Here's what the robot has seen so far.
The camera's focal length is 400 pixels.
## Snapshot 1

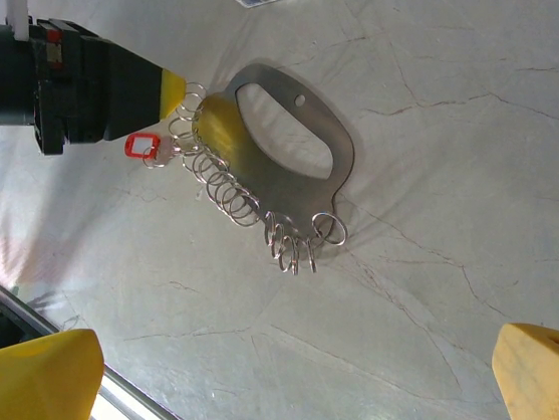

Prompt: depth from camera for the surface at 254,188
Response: 27.0 cm

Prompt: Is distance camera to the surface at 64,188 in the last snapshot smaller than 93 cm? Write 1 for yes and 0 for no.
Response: 1

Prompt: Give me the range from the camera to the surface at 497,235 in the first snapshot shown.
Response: 18.4 cm

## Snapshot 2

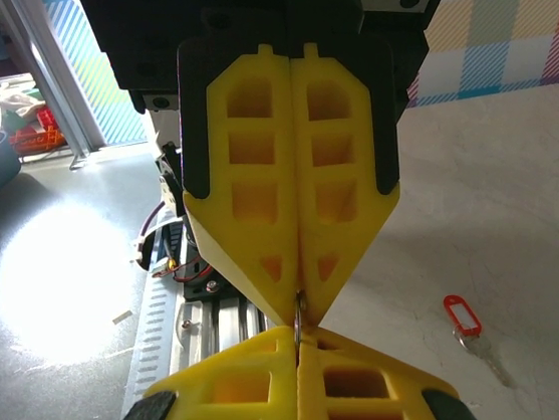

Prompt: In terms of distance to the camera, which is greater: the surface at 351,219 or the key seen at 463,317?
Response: the key seen at 463,317

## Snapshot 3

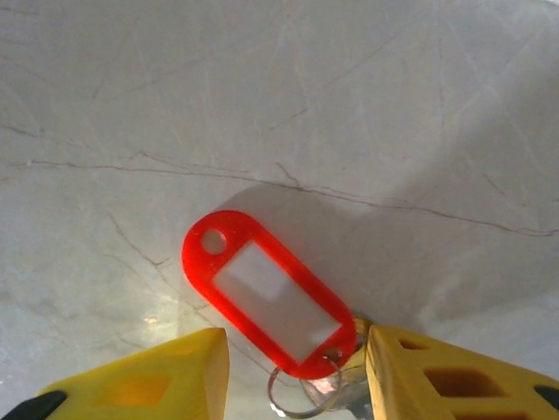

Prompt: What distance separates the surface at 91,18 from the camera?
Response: 8.6 cm

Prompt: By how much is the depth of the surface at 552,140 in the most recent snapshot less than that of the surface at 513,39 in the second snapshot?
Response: 62.8 cm

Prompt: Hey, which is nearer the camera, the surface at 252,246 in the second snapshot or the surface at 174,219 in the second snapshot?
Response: the surface at 252,246 in the second snapshot

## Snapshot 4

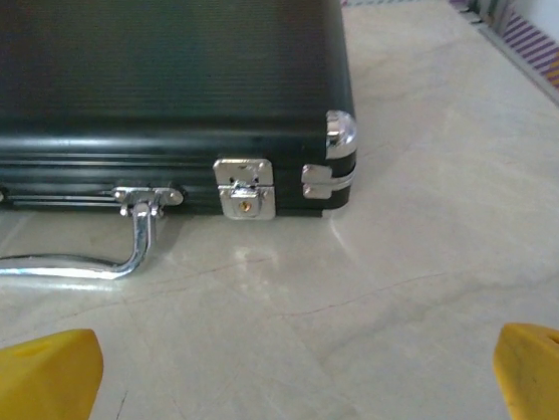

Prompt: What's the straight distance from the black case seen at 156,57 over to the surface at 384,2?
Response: 34.6 cm

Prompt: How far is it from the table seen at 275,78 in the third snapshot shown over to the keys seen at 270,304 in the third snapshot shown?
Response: 5.3 cm

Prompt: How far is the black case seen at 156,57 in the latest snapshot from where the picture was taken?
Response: 21.8 cm

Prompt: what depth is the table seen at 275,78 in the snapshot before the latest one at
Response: 8.6 cm

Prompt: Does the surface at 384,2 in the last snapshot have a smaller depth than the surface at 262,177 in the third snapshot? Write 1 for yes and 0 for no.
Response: 0

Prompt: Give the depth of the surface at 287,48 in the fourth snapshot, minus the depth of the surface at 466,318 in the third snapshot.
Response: 12.4 cm

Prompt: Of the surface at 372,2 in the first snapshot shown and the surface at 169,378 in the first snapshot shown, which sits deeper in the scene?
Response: the surface at 169,378 in the first snapshot shown

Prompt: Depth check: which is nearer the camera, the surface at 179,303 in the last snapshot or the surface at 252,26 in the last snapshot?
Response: the surface at 179,303 in the last snapshot

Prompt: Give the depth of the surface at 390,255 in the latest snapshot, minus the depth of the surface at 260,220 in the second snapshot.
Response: 11.0 cm

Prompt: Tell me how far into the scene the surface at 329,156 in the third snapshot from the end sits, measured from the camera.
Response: 9.7 cm

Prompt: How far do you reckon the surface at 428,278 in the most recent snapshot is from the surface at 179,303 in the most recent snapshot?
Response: 12.2 cm

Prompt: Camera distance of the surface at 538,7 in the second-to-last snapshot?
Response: 8.0 cm

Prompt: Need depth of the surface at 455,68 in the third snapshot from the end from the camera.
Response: 73.8 cm

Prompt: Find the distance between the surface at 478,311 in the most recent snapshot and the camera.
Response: 18.1 cm

